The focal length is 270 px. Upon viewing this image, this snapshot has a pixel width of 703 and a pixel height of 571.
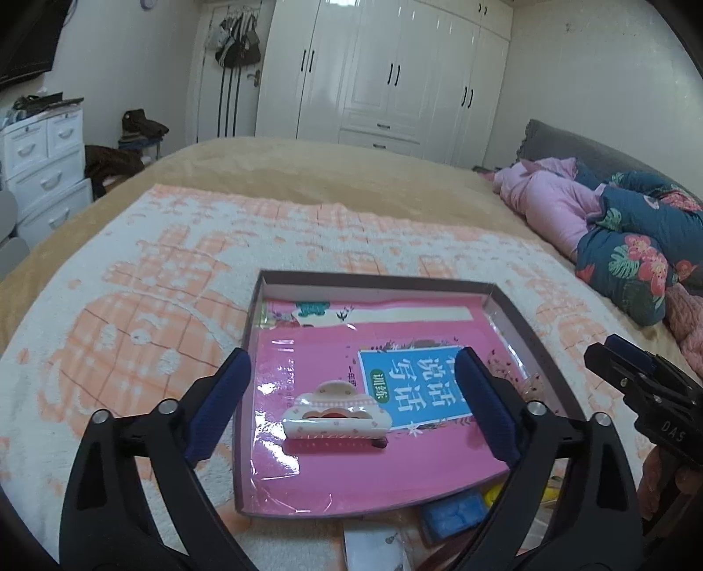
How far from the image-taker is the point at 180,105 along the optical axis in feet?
6.651

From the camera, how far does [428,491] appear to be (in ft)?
0.481

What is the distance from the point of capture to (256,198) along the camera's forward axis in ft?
1.668

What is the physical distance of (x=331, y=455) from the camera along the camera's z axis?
16.3cm

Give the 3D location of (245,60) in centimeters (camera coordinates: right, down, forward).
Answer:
(-108.8, -226.5, 195.6)

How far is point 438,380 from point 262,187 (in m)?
0.545

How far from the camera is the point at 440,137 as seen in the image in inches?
91.82

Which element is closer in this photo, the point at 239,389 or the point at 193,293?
the point at 239,389

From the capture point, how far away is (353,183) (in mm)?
720

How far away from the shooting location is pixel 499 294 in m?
0.322

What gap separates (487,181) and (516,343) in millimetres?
1505

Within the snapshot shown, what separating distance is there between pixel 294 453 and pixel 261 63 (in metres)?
3.141

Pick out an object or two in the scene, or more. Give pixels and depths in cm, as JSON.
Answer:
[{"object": "shallow box", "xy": [377, 280], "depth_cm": 29.8}]

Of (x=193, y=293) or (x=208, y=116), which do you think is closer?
(x=193, y=293)

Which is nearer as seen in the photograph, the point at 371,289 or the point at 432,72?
the point at 371,289

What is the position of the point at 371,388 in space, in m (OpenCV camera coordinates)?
(0.017, 0.092, 0.216)

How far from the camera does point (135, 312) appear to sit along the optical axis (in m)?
0.218

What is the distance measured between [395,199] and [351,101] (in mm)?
1991
